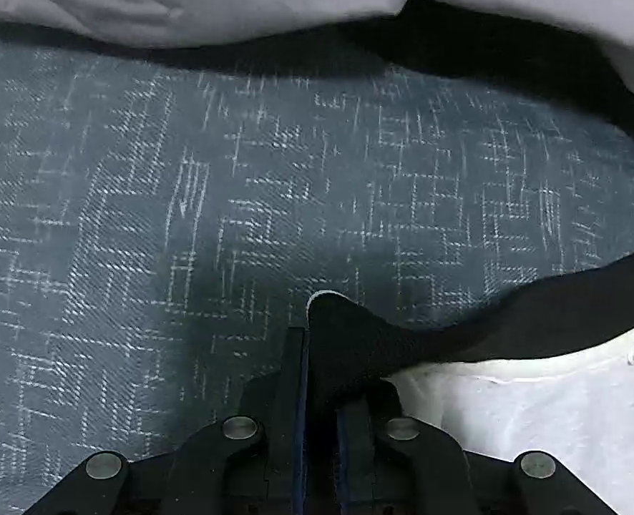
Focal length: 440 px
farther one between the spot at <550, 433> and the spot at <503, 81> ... the spot at <503, 81>
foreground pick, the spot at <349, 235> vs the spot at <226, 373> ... the spot at <226, 373>
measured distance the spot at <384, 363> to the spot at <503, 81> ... 148 millimetres
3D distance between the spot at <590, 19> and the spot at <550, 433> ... 153 millimetres
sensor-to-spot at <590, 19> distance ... 128 millimetres
